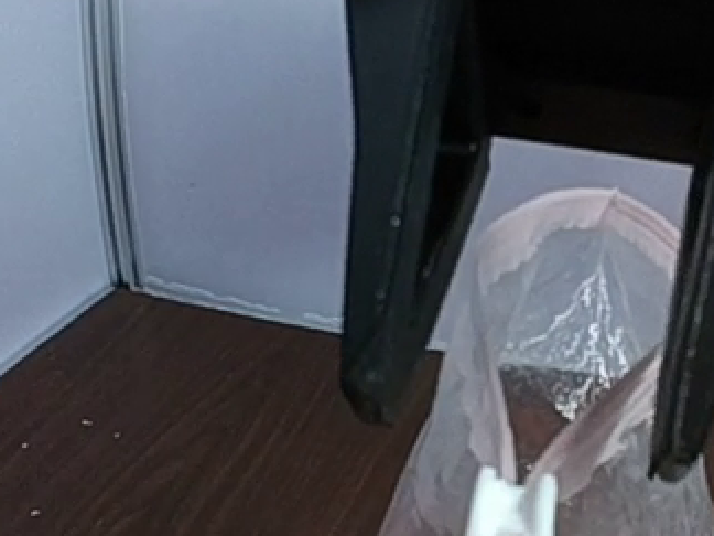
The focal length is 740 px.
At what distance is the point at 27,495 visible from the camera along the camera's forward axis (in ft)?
1.728

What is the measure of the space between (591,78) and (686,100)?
0.018 m

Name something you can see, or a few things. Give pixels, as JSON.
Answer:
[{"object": "white slider", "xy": [507, 528]}]

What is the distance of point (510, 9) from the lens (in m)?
0.122

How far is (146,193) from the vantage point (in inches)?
33.29

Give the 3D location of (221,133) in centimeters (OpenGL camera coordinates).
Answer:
(-14.7, 14.1, -77.7)

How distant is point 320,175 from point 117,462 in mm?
348

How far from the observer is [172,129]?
2.620 feet

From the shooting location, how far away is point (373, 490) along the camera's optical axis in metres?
0.536

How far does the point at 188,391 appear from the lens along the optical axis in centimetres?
65.5

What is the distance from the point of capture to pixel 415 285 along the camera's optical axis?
9.6 centimetres

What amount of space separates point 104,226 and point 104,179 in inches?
2.19

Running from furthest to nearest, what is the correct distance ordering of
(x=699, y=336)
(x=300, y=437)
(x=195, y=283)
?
(x=195, y=283) > (x=300, y=437) > (x=699, y=336)

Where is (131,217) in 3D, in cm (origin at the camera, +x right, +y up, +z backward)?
(-27.1, 5.7, -86.2)

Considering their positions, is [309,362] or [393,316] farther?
[309,362]

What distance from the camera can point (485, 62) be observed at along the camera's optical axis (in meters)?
0.134

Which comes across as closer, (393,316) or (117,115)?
(393,316)

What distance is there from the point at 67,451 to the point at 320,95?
0.406 metres
